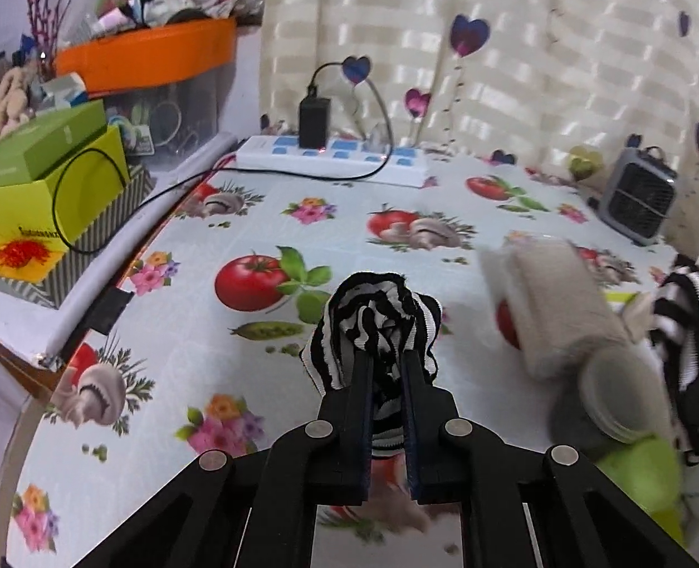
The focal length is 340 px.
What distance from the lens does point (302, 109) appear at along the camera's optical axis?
1.296 feet

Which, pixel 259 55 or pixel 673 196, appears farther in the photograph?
pixel 259 55

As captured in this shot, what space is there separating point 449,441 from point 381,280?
2.81 inches

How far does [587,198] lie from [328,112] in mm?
457

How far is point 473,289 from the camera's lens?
0.299 metres

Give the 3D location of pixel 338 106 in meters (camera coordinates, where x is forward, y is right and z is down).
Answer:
(0.491, -0.022, -0.280)

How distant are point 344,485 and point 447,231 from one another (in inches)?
13.07

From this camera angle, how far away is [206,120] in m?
0.503

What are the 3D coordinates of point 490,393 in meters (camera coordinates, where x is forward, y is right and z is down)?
(0.224, 0.100, 0.080)

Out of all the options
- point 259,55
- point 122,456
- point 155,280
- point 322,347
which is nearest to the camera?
point 322,347

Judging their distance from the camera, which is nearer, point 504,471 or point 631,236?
point 504,471

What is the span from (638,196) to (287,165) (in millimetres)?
512

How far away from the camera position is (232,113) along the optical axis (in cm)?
54.0

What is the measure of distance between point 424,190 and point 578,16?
39.1cm

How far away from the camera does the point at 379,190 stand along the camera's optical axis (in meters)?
0.417

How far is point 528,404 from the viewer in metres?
0.217

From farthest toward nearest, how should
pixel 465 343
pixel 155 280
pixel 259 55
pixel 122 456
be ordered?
pixel 259 55
pixel 155 280
pixel 465 343
pixel 122 456

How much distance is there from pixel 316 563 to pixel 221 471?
0.448 feet

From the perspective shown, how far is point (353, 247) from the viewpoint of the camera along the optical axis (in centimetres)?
33.2

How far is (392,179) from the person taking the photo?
16.81 inches

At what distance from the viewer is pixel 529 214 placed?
411 millimetres

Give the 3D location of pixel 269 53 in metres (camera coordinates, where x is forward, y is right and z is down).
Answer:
(0.445, -0.136, -0.361)
